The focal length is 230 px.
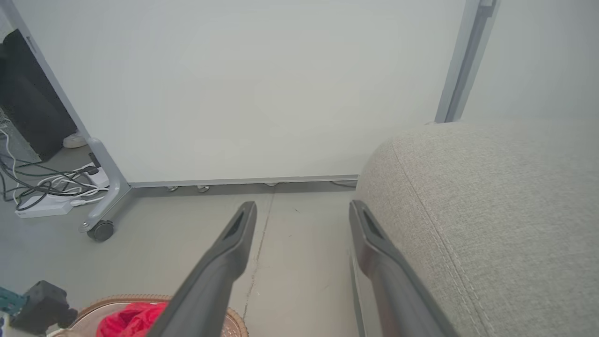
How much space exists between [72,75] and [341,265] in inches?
32.18

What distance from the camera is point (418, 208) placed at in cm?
22.8

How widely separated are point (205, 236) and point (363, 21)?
66.4cm

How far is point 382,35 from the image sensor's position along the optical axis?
0.49 metres

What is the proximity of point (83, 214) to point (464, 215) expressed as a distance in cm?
106.3

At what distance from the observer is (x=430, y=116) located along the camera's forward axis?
0.60m

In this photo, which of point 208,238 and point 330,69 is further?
point 208,238

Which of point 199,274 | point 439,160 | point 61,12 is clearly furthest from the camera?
point 61,12

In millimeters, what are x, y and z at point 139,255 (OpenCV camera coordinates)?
(-441, 186, 619)

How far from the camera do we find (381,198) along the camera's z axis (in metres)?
0.29

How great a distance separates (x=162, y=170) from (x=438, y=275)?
77.9cm

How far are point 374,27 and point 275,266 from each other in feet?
1.93

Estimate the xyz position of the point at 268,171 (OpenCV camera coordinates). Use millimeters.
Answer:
(-98, -50, 719)

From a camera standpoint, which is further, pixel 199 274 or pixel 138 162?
pixel 138 162

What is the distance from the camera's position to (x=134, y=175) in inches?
29.07

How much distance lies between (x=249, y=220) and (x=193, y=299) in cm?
3.7

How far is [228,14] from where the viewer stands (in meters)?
0.47

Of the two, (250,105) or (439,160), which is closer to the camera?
(439,160)

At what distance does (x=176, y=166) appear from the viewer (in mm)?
713

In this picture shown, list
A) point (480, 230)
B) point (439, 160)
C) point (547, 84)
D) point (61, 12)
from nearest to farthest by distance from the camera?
point (480, 230)
point (439, 160)
point (61, 12)
point (547, 84)

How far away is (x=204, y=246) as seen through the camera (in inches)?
24.80

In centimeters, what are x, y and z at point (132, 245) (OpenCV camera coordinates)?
(-48.3, 16.6, 65.0)

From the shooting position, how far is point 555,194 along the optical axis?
7.09 inches
